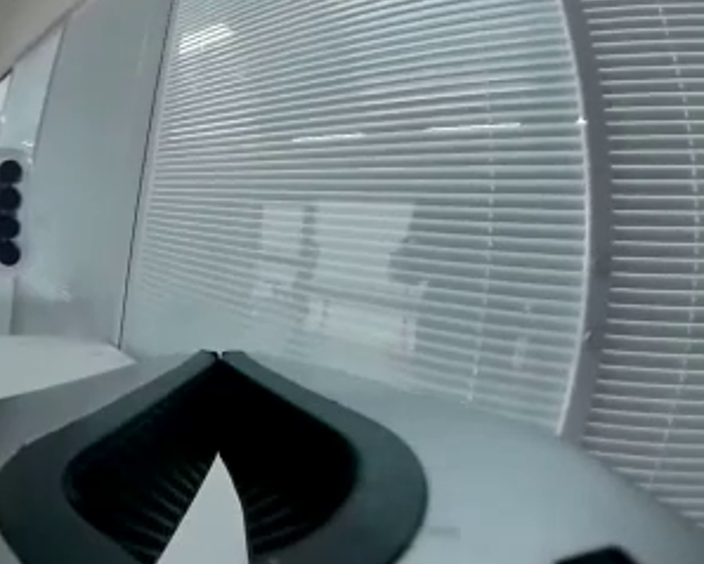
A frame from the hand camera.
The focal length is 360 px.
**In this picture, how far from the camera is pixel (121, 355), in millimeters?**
About 893 millimeters.

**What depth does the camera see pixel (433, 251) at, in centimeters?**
About 60.3 centimeters.

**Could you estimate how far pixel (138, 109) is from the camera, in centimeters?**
About 85.4 centimeters.

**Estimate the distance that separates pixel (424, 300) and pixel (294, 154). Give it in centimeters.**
About 36.6 centimeters.

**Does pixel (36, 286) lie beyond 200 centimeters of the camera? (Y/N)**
N.

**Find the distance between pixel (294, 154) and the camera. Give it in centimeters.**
About 67.8 centimeters.

